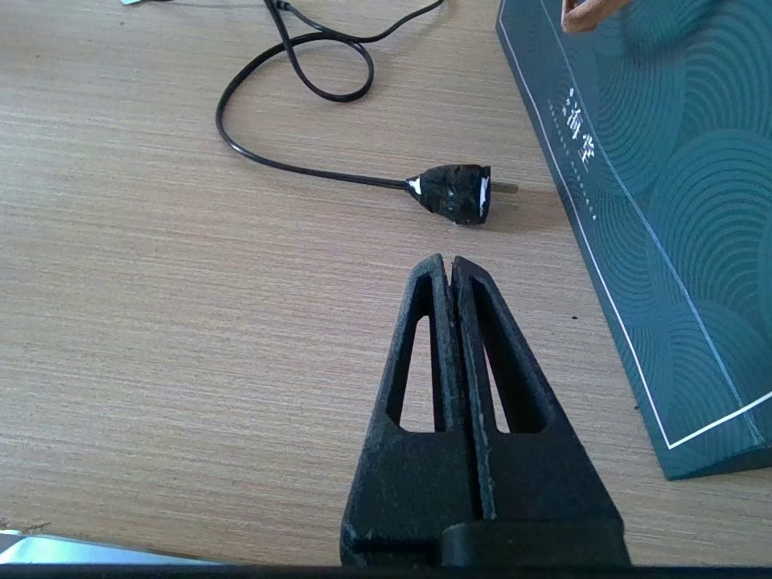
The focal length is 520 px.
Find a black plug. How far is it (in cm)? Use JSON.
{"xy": [451, 187], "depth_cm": 26.9}
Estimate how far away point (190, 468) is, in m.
0.216
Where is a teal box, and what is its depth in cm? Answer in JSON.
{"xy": [722, 111], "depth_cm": 16.9}
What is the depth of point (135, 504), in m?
0.208
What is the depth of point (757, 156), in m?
0.158
